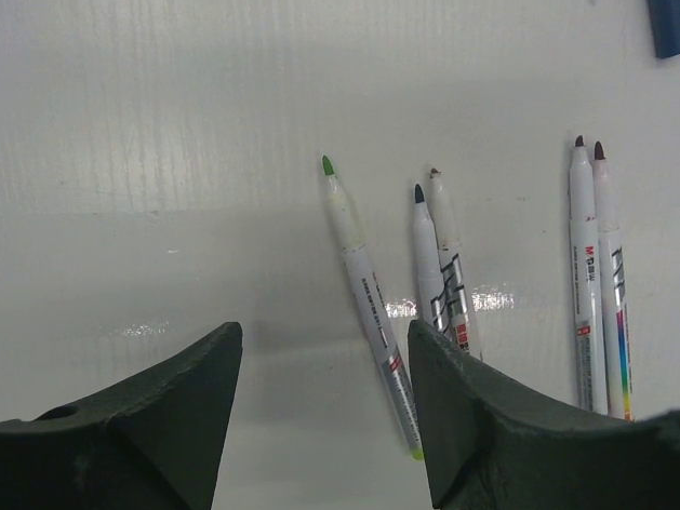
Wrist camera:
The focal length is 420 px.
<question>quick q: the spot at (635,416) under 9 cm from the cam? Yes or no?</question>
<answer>No.</answer>
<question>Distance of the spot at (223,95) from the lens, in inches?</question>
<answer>5.8 in.</answer>
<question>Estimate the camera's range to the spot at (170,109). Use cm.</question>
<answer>14.8 cm.</answer>
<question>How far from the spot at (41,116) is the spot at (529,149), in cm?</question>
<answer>17.8 cm.</answer>
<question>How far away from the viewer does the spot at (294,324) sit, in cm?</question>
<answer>17.0 cm.</answer>
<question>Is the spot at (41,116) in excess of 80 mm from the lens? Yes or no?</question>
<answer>Yes.</answer>
